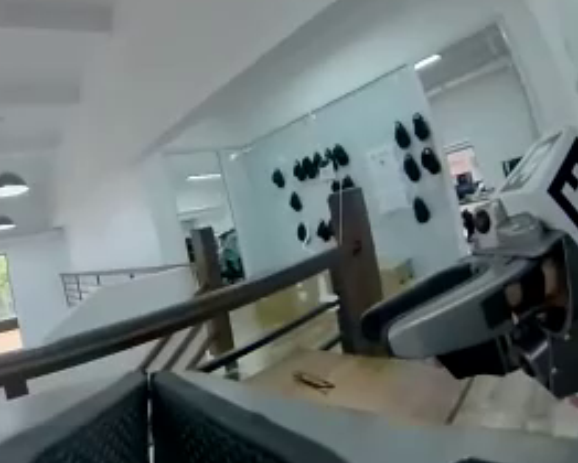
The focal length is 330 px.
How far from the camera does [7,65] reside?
257.3 centimetres

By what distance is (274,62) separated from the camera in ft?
6.666

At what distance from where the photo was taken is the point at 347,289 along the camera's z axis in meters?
1.751

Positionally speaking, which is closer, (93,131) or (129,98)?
(129,98)

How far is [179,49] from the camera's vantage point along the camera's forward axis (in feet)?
7.382

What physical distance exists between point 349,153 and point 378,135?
370mm

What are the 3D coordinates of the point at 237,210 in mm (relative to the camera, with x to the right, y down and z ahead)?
(-680, -282, 4531)

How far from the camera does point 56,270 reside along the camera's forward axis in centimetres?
534.0

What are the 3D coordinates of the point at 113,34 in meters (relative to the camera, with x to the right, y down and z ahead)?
(-1.663, -2.114, 2.790)

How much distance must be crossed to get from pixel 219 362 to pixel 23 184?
11.442 feet

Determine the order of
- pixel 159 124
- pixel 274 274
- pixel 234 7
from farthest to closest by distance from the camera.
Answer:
pixel 159 124, pixel 234 7, pixel 274 274

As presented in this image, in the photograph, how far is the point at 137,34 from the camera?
254.3 centimetres

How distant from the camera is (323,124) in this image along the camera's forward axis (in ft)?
12.716

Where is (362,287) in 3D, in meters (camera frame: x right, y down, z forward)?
(0.381, 0.283, 1.806)

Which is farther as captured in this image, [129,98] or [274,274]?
[129,98]

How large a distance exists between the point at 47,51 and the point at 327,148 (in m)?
3.432

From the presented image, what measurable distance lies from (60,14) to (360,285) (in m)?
3.505

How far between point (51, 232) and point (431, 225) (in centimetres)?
620.7

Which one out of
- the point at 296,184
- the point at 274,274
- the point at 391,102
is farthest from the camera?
the point at 296,184

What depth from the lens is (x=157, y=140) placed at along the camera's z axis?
108.92 inches

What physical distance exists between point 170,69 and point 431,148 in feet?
8.032

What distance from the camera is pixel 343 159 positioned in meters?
3.828

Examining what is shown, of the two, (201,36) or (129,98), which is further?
(129,98)
